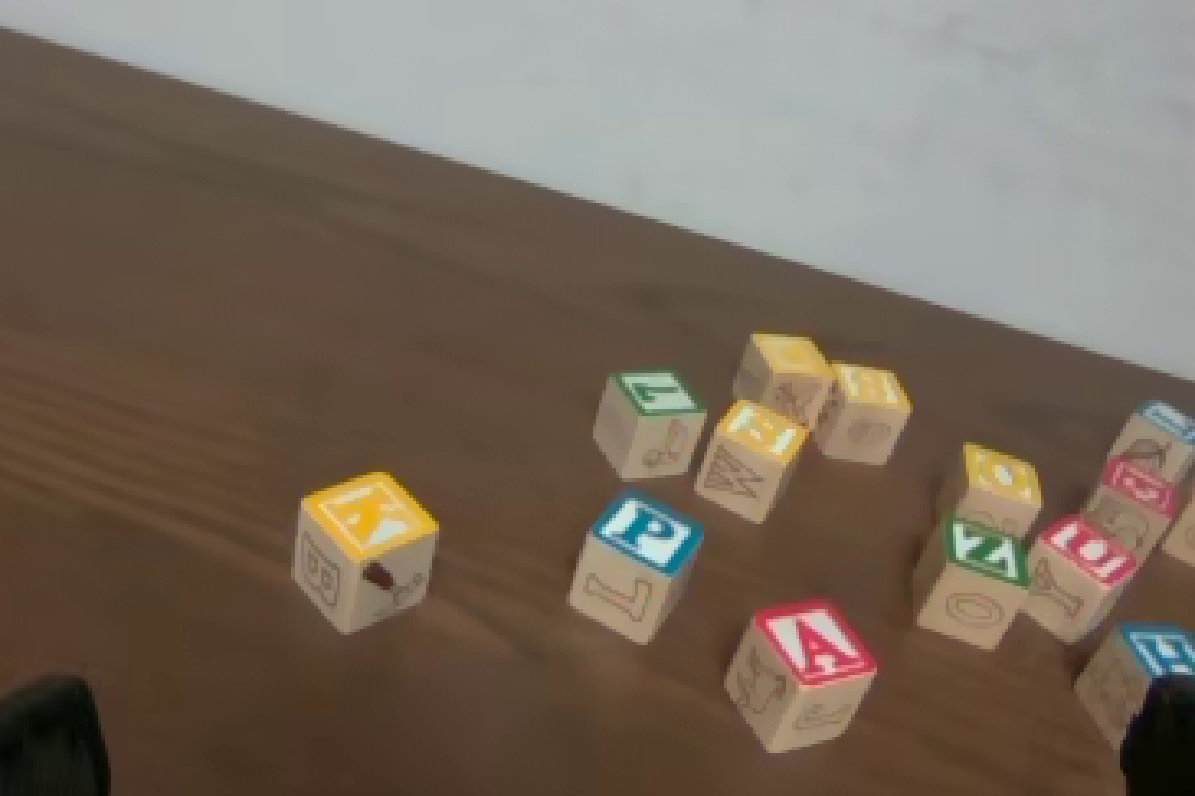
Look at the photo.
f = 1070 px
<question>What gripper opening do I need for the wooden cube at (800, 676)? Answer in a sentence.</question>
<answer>It's about 41mm across.</answer>
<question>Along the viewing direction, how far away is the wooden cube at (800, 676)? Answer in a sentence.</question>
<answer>It's about 298mm away.</answer>
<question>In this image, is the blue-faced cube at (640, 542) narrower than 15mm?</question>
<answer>nope</answer>
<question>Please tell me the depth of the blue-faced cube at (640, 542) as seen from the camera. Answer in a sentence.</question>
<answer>The blue-faced cube at (640, 542) sits about 327mm away.</answer>
